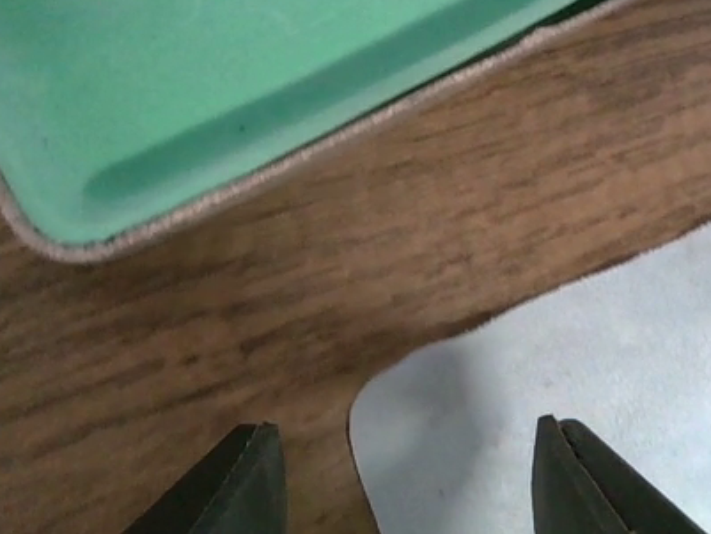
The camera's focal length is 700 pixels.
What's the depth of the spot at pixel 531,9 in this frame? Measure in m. Its depth is about 0.102 metres.
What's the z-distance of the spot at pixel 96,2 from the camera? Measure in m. Estimated at 0.102 metres.
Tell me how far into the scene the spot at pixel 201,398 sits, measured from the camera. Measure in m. I'd estimate 0.103 metres.
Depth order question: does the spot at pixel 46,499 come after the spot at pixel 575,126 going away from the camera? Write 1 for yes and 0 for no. 0
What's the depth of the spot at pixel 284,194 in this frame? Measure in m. 0.107 metres or so.
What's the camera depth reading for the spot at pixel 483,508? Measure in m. Close to 0.110 metres.
